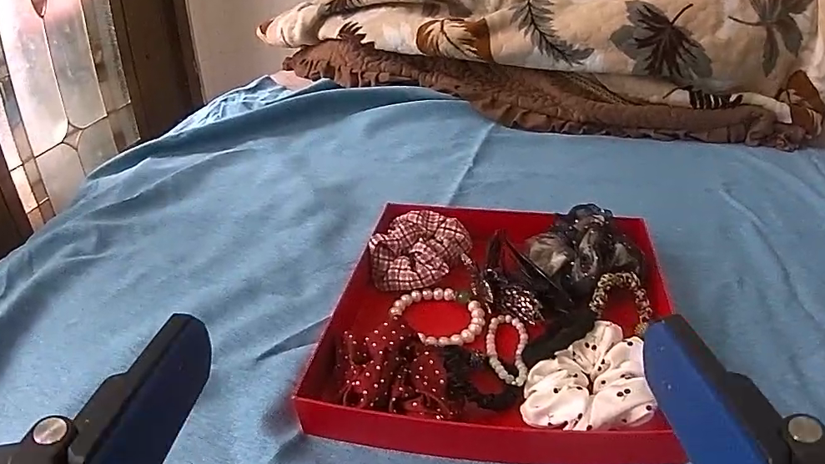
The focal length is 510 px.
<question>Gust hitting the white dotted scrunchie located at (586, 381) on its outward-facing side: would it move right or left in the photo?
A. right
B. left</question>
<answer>B. left</answer>
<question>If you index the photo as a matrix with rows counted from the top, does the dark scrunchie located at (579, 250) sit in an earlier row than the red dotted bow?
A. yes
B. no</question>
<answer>A. yes</answer>
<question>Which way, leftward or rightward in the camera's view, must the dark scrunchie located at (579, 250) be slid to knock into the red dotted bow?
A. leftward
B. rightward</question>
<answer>A. leftward</answer>
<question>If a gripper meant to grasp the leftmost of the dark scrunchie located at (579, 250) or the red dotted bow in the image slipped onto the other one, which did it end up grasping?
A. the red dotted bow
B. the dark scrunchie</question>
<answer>B. the dark scrunchie</answer>
